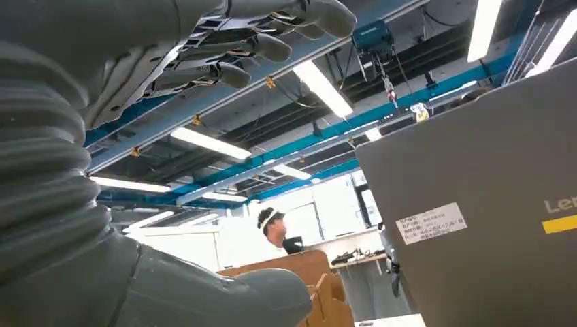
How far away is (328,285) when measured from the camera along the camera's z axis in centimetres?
23.6

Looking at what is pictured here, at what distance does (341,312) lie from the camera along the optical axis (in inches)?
9.45

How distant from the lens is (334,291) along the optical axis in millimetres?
244

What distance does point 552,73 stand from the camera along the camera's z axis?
10.28 inches

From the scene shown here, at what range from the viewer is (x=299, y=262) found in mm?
275
